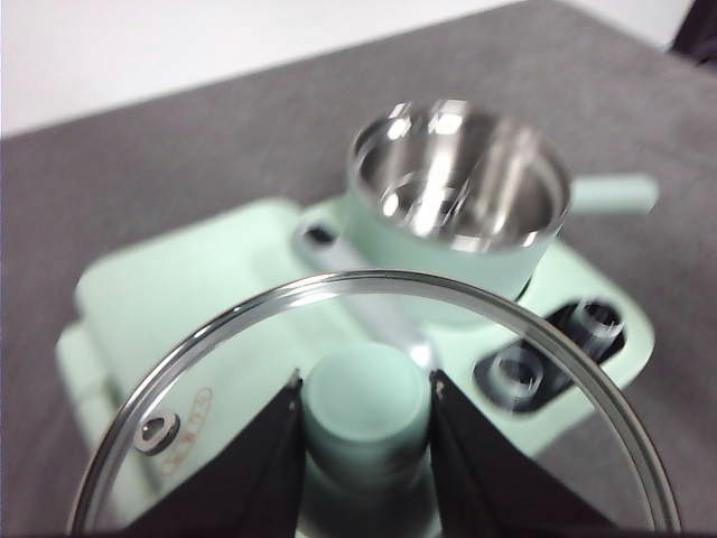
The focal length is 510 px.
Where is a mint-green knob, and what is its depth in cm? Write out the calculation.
Position in the image: (366, 395)
Edge pixels: (366, 344), (366, 488)
Span in pixels = 488 - 344 = 144 px
Real span: about 3.1 cm
Depth = focal length * real span / span in pixels = 510 * 3.1 / 144 = 11.0 cm
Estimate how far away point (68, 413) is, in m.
0.367
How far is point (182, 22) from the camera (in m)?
0.586
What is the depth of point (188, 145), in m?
0.566
